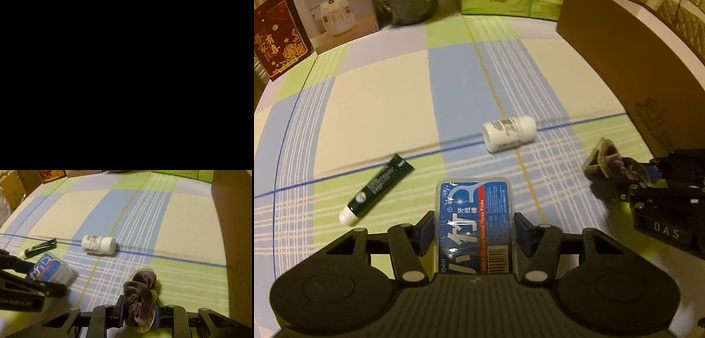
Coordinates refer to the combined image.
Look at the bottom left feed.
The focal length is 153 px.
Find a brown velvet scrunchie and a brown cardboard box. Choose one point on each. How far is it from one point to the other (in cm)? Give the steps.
Brown velvet scrunchie: pixel (140, 298), depth ≈ 12.6 cm
Brown cardboard box: pixel (246, 236), depth ≈ 12.9 cm
Offset in the image plane ≈ 12.7 cm
Depth offset = 12.9 − 12.6 = 0.3 cm
Straight-line distance = √(offset in the image plane² + depth offset²) = √(12.7² + 0.3²) = 12.7 cm
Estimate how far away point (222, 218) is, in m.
0.22
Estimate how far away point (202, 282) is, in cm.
18.1
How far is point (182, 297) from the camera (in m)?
0.17
